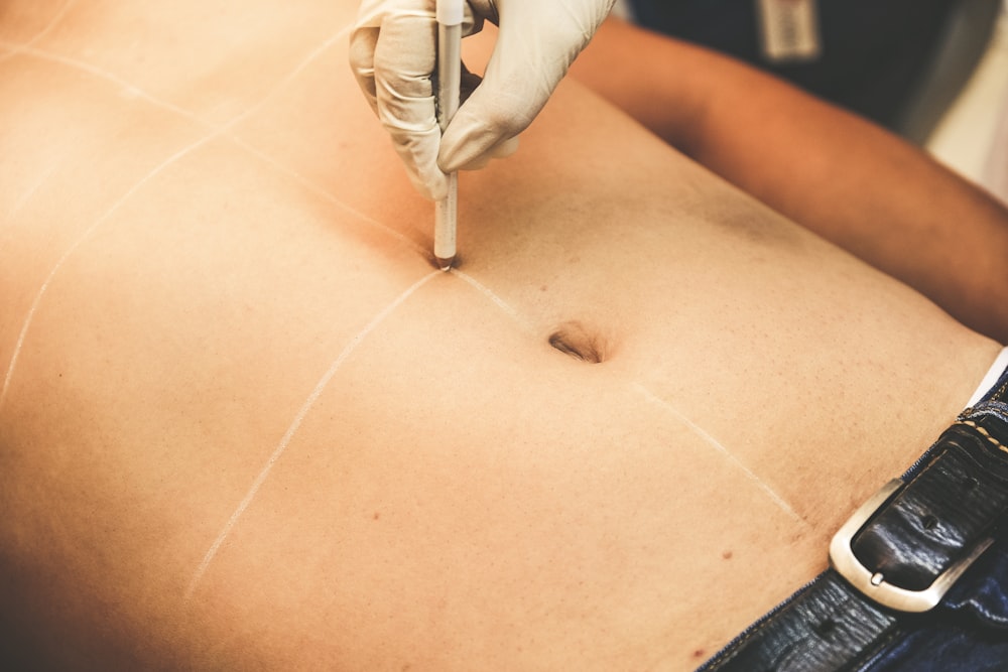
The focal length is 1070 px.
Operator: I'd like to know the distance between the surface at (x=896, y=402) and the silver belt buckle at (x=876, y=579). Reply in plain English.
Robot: Straight line: 0.093 metres.
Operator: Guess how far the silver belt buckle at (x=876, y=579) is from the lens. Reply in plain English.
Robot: I'd say 0.388 metres.
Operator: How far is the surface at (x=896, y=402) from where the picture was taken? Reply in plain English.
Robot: The surface at (x=896, y=402) sits about 0.452 metres away.
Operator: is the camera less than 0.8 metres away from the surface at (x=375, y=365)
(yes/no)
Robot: yes
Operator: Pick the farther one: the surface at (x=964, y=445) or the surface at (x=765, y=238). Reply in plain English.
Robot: The surface at (x=765, y=238) is deeper.
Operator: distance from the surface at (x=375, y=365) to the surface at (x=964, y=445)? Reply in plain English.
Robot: I'd say 0.234 metres.
